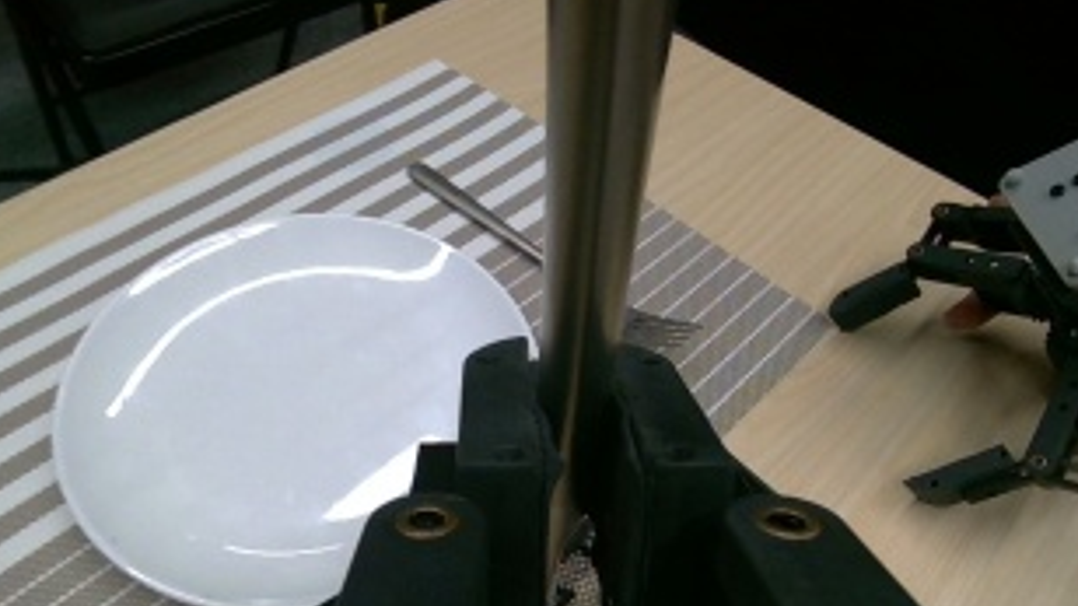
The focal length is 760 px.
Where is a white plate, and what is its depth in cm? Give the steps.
Pixel: (260, 387)
Edge pixels: (129, 569), (389, 226)
Size in the image = sqrt((389 - 129)**2 + (569 - 226)**2) = 430 px
True size ~ 19.3 cm
Distance from the camera = focal length * true size / size in the image = 760 * 19.3 / 430 = 34.1 cm
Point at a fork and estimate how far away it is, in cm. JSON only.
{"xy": [666, 331], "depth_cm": 37.2}
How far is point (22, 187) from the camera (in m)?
1.318
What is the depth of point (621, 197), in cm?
6.9
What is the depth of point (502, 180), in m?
0.429
